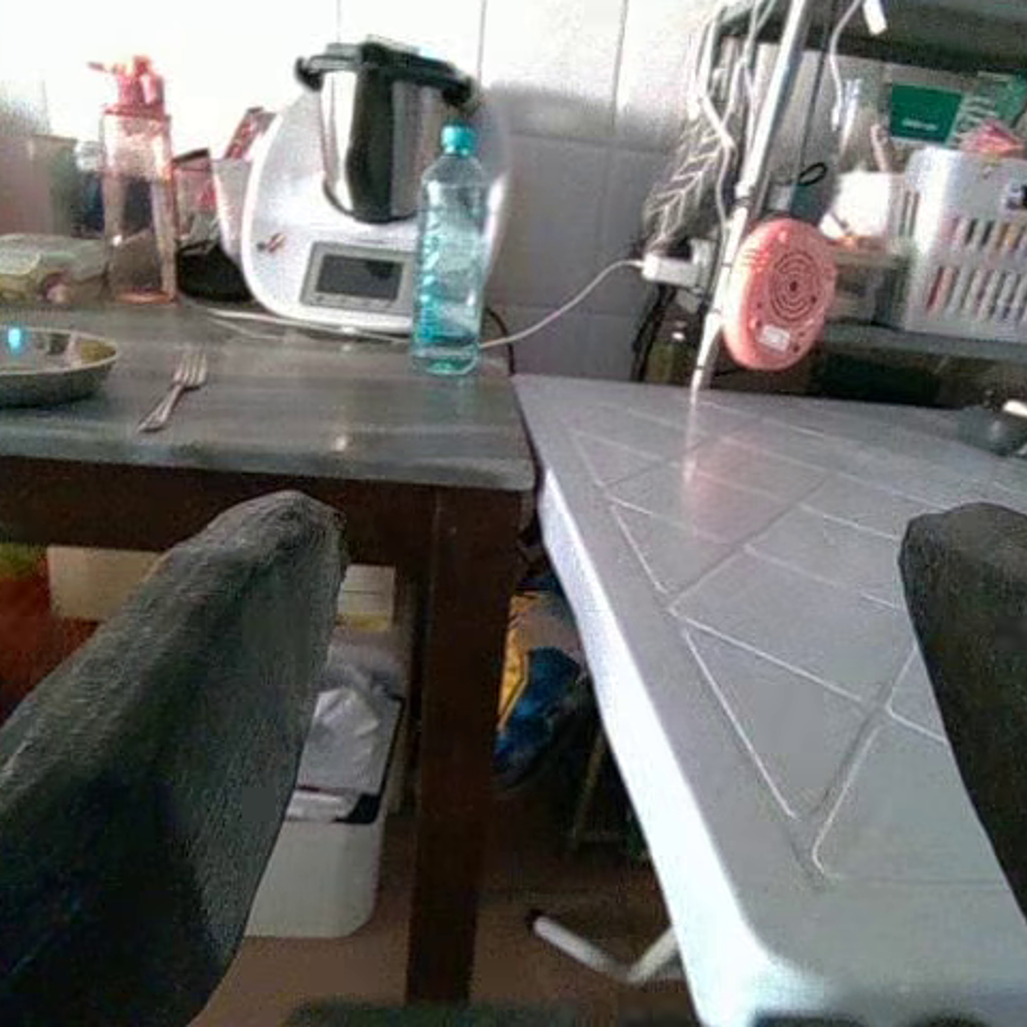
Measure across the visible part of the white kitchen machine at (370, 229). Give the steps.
Actual size: about 30.4 cm
Opposite edges: (350, 329), (406, 50)
Apparent size = sqrt((406 - 350)^2 + (329 - 50)^2) = 285 px
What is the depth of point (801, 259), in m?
0.888
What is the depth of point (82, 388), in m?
0.642
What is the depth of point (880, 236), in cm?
101.1
